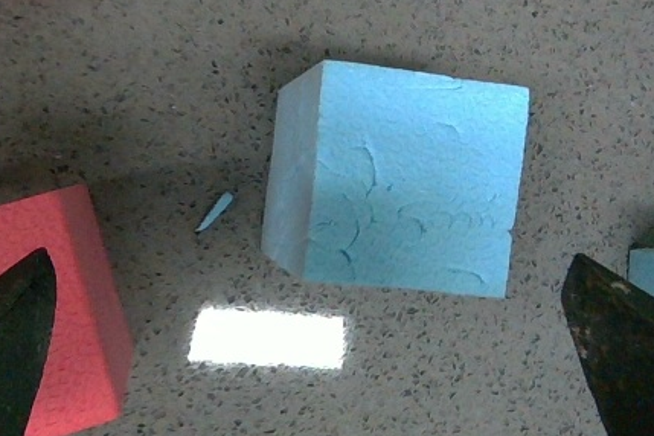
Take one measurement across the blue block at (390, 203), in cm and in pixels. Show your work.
Actual size ≈ 5.8 cm
Edges: (381, 285), (407, 72)
Apparent size = sqrt((407 - 381)^2 + (285 - 72)^2) = 215 px
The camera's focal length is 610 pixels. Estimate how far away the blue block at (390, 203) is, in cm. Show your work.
Distance from the camera = focal length * actual size / apparent size = 610 * 5.8 / 215 = 16.5 cm
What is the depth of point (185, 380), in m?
0.214
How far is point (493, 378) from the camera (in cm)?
23.4
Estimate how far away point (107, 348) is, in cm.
15.8
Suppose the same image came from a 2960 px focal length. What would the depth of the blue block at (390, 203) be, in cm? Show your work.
Distance from the camera = focal length * actual size / apparent size = 2960 * 5.8 / 215 = 79.9 cm
